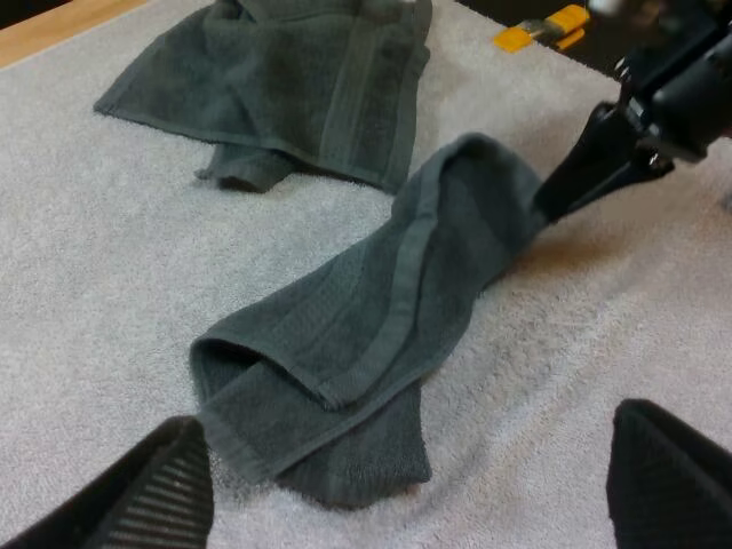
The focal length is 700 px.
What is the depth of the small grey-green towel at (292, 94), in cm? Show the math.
True size ≈ 24.8 cm
Opposite edges: (108, 91), (415, 96)
Size in pixels = √((415 − 108)² + (96 − 91)²) = 307 px
Depth = focal length × true size ÷ size in pixels = 700 × 24.8 ÷ 307 = 56.5 cm
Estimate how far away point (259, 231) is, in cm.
49.2
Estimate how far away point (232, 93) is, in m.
0.55
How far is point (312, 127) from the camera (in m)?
0.54
